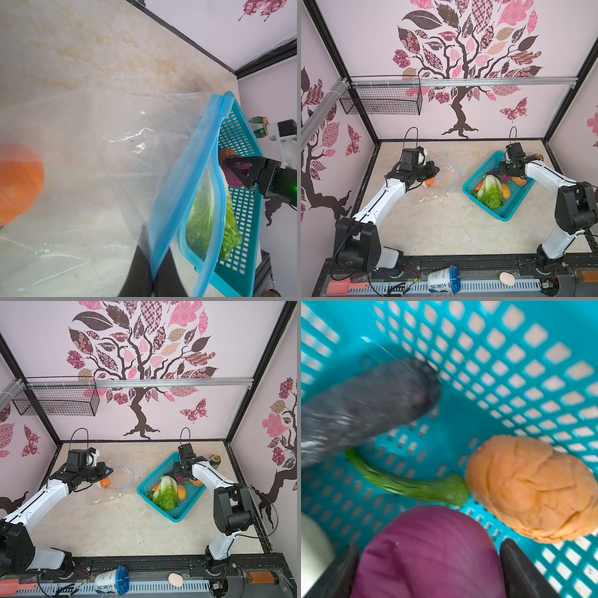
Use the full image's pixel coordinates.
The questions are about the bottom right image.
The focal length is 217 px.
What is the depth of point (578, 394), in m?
0.096
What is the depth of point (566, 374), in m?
0.091
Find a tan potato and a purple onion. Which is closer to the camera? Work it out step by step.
Tan potato: pixel (537, 489), depth: about 11.0 cm
Purple onion: pixel (430, 573), depth: about 7.0 cm
Comparison: 7.0 < 11.0
Closer: purple onion
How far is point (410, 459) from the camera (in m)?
0.165
